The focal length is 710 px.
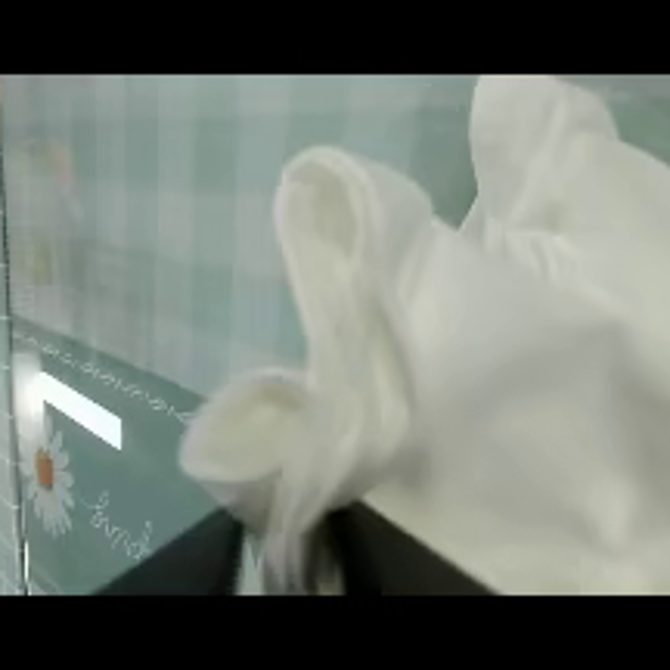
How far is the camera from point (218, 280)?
1.399 ft

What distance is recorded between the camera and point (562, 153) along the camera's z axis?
0.268 meters

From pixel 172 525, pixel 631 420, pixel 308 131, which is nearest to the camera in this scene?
pixel 631 420

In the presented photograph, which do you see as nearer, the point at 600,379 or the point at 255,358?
the point at 600,379

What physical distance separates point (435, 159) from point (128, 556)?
416mm

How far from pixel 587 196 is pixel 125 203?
34.0 centimetres

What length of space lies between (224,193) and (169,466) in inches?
7.90

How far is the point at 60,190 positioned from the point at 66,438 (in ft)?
0.722

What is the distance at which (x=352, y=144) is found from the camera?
335 mm

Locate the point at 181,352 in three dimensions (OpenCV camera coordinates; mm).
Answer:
(-102, 11, 466)

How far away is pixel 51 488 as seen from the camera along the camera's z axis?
672 millimetres

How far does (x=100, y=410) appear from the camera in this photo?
0.570 meters

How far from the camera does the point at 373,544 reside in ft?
0.515

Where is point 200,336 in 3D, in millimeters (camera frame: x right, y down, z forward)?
(-86, 1, 447)

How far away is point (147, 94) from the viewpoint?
0.466 metres

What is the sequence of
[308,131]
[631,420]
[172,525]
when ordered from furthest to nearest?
[172,525], [308,131], [631,420]

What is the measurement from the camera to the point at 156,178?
0.467 m

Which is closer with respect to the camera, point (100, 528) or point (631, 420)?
point (631, 420)

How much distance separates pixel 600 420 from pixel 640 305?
0.139ft

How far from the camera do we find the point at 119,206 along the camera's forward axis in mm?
509

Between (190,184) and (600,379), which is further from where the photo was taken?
(190,184)

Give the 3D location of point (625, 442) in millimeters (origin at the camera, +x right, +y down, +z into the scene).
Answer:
(102, 38, 256)

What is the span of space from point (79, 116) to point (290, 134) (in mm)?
256
